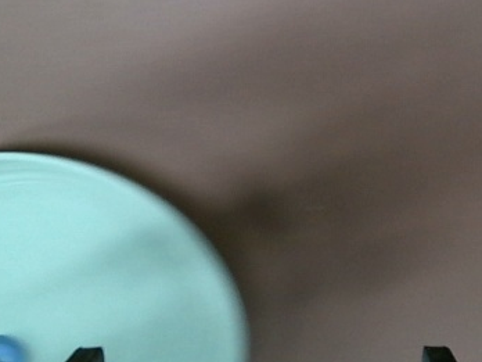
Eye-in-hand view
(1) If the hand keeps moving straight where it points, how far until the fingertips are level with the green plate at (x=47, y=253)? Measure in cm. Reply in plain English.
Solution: Moving straight along its axis, the tool tip reaches the level of the green plate at (x=47, y=253) after 9.5cm.
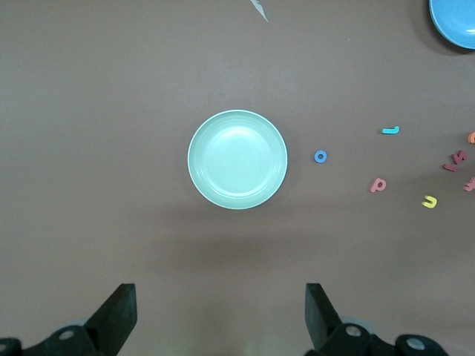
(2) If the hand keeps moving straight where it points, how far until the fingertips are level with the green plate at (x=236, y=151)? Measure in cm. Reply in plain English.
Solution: Moving straight along its axis, the tool tip reaches the level of the green plate at (x=236, y=151) after 42.7cm.
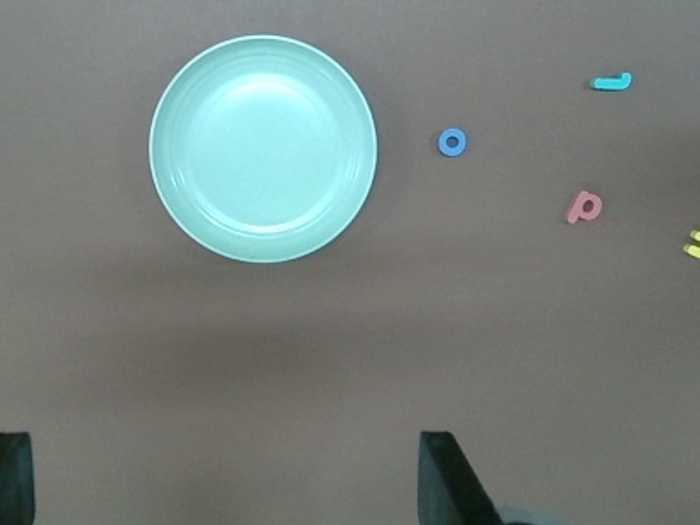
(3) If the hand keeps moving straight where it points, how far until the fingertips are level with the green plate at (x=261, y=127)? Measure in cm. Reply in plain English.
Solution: Moving straight along its axis, the tool tip reaches the level of the green plate at (x=261, y=127) after 42.7cm.
